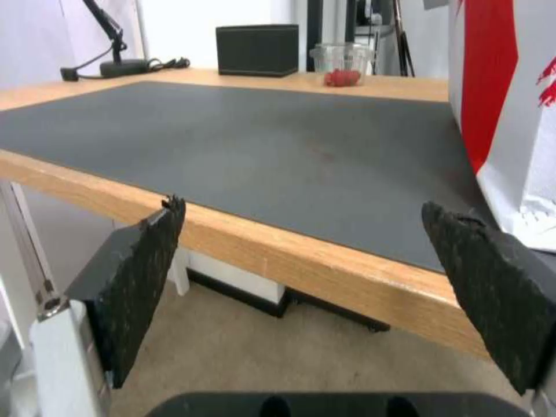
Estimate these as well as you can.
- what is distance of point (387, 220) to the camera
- Approximately 21.3 cm.
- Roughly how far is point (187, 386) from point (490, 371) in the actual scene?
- 108.5 cm
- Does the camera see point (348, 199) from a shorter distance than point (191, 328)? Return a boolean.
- true
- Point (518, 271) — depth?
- 7.9 cm.
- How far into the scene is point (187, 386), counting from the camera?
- 100.1 cm from the camera.
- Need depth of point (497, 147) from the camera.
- Roughly 19.1 cm.
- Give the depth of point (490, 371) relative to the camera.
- 101.4 cm from the camera.
